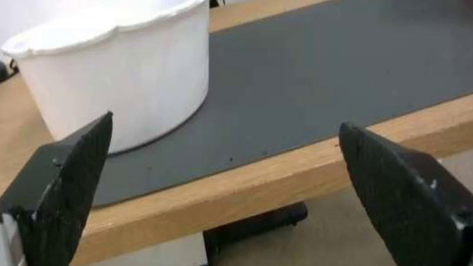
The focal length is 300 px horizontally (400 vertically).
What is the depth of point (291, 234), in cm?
126.1
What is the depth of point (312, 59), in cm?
38.5
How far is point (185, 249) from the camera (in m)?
1.149
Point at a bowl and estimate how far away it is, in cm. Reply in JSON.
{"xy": [117, 63], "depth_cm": 25.5}
